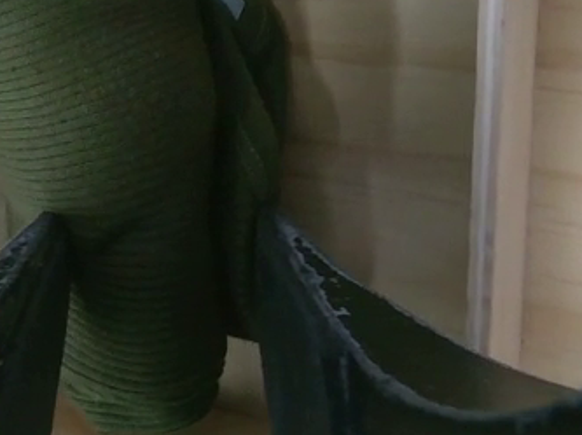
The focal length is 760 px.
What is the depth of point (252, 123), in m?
0.141
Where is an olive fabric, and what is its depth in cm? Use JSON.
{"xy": [103, 27], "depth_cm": 12.4}
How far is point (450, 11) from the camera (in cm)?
14.6
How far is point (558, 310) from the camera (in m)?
0.140
